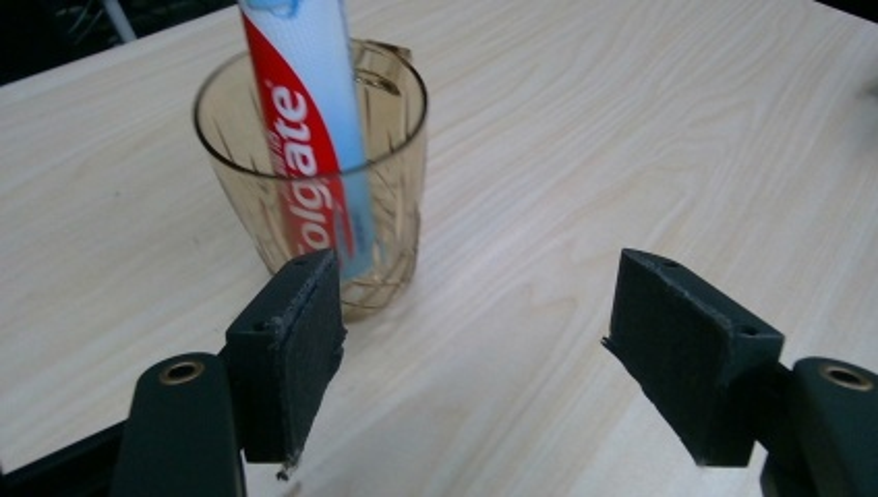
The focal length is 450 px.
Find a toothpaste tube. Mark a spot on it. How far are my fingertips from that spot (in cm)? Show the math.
Where the fingertips would meet: at (477, 278), depth ≈ 11.4 cm
Toothpaste tube: at (295, 27), depth ≈ 13.2 cm
Forward = object depth − fingertip depth = 13.2 − 11.4 = 1.8 cm
Right of the fingertips ≈ -5.2 cm
Down from the fingertips ≈ -7.3 cm
Distance = √(forward² + right² + down²) = √(1.8² + (-5.2)² + (-7.3)²) = 9.1 cm
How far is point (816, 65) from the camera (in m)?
0.37
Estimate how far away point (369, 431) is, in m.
0.19
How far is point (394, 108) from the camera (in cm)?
18.6
